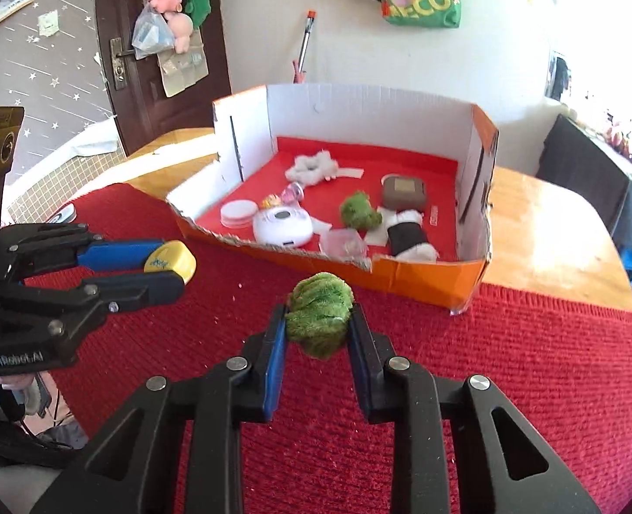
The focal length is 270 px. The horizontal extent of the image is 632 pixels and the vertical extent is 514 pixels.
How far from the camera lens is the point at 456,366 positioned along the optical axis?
6.14 inches

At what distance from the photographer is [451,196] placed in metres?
0.27

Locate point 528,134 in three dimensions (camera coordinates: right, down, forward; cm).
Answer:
(91.8, -51.9, 78.7)

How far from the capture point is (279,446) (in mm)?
133

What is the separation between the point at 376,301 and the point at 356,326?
0.335ft

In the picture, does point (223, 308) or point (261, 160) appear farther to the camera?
point (261, 160)

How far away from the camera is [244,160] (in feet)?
1.06

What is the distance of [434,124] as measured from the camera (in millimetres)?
267

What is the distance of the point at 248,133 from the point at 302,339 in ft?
0.96

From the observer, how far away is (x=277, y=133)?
34.3 cm

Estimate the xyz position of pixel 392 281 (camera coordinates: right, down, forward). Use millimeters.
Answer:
(53, 17, 181)

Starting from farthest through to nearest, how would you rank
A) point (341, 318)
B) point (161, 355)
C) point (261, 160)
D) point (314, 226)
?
point (261, 160) > point (314, 226) > point (161, 355) > point (341, 318)

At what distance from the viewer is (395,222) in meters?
0.23

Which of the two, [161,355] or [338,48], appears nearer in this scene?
[161,355]

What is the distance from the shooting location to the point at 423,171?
308mm

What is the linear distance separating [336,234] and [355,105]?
0.17 metres

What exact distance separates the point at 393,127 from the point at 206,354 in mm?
309
